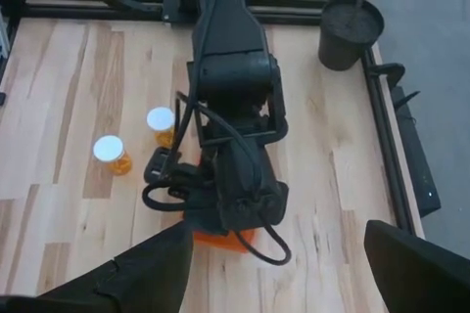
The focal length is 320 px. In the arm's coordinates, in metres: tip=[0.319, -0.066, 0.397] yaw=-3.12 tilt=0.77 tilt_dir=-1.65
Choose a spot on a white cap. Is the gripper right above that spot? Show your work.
White cap: at (108, 150)
Going straight down, the gripper lands at: (230, 295)
Gap right in the image ~ -0.198 m
Gap up in the image ~ 0.207 m
Image right, in the arm's axes = (cos(yaw), sin(yaw)) = (cos(-3.12), sin(-3.12)) = (-1.000, -0.022)
Image up, in the arm's axes = (-sin(yaw), cos(yaw)) = (0.022, -1.000)
Move = gap right * image right + gap up * image up = -0.198 * (-1.000, -0.022) + 0.207 * (0.022, -1.000) = (0.203, -0.203) m
Target = tip + move = (0.319, -0.066) + (0.203, -0.203) = (0.522, -0.269) m
Distance to move = sqrt(0.203**2 + (-0.203)**2) = 0.287 m
Lined up (within 0.02 m)? 0.287 >= 0.02, so no
